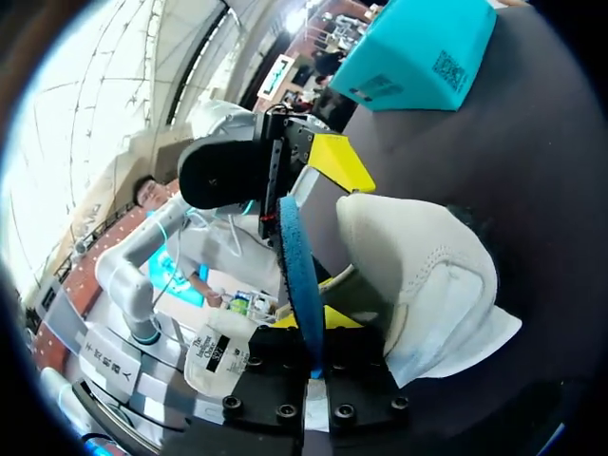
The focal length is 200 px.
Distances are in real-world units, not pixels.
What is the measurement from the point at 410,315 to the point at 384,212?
0.04 metres

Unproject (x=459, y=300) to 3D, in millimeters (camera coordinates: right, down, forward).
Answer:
(54, 25, 58)

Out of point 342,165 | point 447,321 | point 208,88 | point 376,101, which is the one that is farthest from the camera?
point 208,88

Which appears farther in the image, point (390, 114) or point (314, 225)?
point (314, 225)

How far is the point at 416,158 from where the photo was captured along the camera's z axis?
232mm

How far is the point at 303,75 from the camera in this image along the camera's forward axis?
4453 mm

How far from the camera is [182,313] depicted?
6.848ft

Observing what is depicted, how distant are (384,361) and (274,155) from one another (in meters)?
0.16

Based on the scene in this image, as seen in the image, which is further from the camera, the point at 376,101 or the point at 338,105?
the point at 338,105

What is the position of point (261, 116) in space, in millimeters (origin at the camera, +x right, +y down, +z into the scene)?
(-43, -91, 133)

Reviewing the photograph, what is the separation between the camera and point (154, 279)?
1427 mm

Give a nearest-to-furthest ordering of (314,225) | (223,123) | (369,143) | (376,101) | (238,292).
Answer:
(223,123) → (376,101) → (369,143) → (314,225) → (238,292)

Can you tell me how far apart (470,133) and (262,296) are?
2.30 metres

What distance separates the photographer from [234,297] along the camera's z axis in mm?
1996

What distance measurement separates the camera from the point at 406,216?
0.07 meters

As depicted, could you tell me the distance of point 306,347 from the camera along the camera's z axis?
0.07 metres

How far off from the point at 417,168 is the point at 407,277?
0.21 meters

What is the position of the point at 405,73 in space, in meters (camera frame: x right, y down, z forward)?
(0.106, -0.193, 0.166)

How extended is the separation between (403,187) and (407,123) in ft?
0.45

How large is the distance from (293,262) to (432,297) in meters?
0.05

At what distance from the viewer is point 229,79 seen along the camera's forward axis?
14.566ft

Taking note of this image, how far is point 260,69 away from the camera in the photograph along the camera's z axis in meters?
4.50
